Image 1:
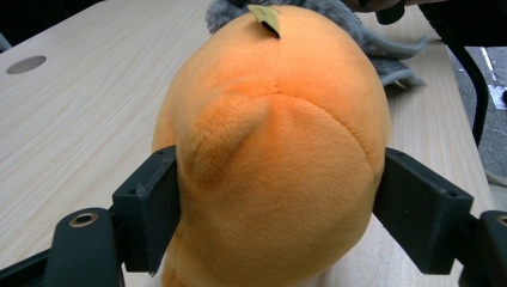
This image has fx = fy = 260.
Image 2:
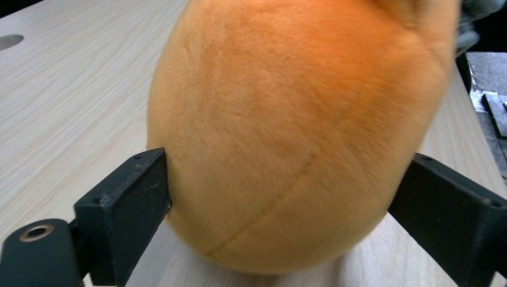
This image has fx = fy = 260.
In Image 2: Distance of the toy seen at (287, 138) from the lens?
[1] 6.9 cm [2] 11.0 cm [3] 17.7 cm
1
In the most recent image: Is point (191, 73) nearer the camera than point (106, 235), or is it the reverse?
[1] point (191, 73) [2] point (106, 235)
2
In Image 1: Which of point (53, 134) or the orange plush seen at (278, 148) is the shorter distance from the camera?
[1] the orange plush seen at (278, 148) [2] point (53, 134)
1
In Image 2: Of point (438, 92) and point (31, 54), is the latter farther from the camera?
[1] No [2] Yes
2
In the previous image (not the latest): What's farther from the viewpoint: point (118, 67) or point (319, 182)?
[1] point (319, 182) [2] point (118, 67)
2
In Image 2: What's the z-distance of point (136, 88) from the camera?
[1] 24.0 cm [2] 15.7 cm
1
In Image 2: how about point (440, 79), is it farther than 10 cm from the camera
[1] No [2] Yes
1
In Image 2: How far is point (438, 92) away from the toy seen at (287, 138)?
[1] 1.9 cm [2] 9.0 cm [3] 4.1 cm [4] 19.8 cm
3
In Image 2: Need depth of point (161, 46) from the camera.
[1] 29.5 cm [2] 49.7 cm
1
